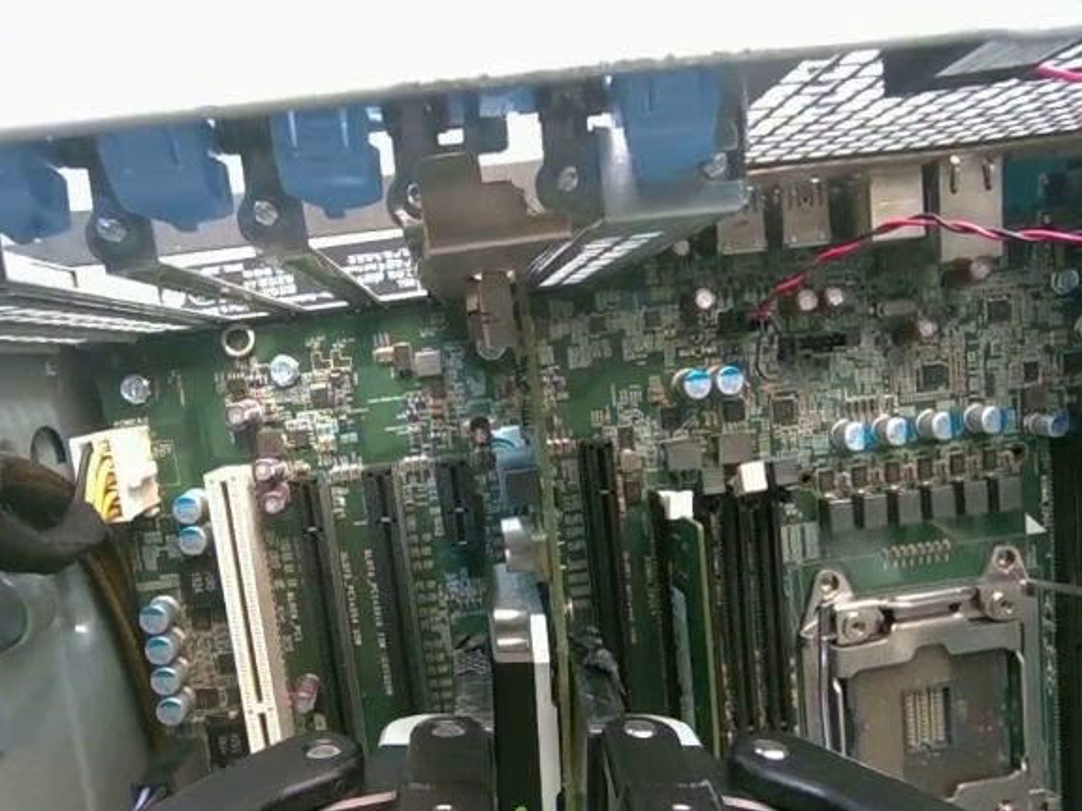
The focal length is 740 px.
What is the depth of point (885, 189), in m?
0.183
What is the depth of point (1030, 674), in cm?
22.8
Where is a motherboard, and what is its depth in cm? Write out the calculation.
Location: (774, 520)
Edge pixels: (163, 503), (1053, 521)
Apparent size = sqrt((1053 - 163)^2 + (521 - 503)^2) = 890 px
Physical size: about 26.6 cm
Depth = focal length * physical size / apparent size = 740 * 26.6 / 890 = 22.1 cm
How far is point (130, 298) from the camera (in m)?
0.139
